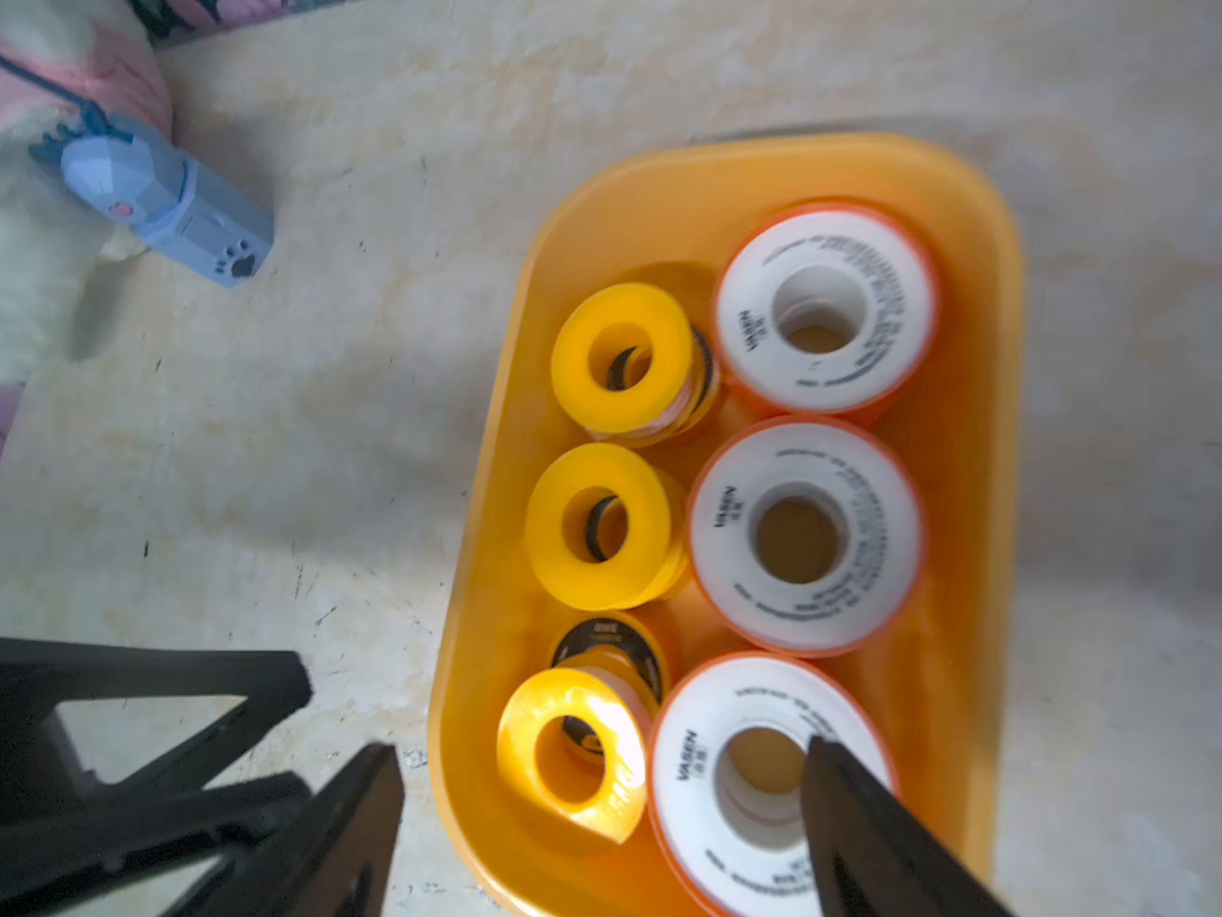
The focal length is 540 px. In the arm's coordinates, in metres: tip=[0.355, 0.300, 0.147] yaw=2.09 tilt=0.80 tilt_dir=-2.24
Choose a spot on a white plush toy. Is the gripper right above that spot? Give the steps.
White plush toy: pixel (2, 248)
Where the gripper would land: (673, 710)
Offset right in the picture: about -0.342 m
Offset up in the picture: about 0.200 m
Picture right, in the arm's axes = (cos(yaw), sin(yaw)) = (cos(2.09), sin(2.09)) = (-0.496, 0.868)
Picture up, in the arm's axes = (-sin(yaw), cos(yaw)) = (-0.868, -0.496)
Move = offset right * picture right + offset up * picture up = -0.342 * (-0.496, 0.868) + 0.200 * (-0.868, -0.496) = (-0.004, -0.396) m
New position = tip + move = (0.355, 0.300) + (-0.004, -0.396) = (0.351, -0.096) m
Length of the move = sqrt((-0.004)^2 + (-0.396)^2) = 0.396 m
Lined up (within 0.02 m)? 0.396 >= 0.02, so no
